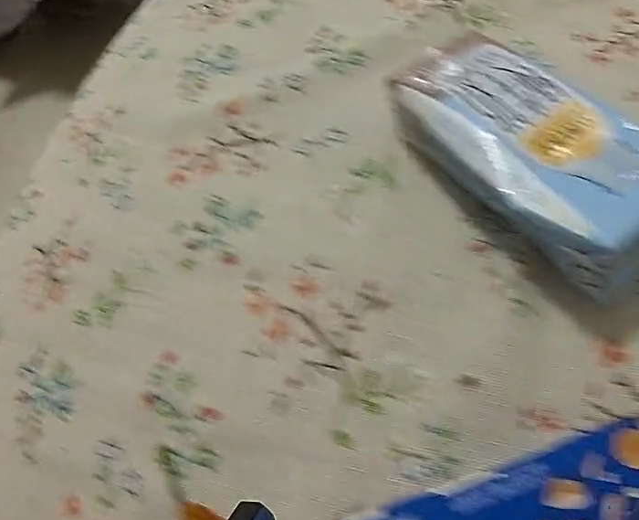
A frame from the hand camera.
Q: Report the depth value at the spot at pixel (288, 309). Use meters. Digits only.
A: 0.212
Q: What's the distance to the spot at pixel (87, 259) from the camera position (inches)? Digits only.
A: 10.4
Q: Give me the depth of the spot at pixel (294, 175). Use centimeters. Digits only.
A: 24.8
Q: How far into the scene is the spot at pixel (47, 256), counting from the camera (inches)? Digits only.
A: 10.9
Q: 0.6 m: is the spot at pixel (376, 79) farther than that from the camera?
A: No.
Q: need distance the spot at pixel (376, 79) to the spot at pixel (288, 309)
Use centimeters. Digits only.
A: 12.4
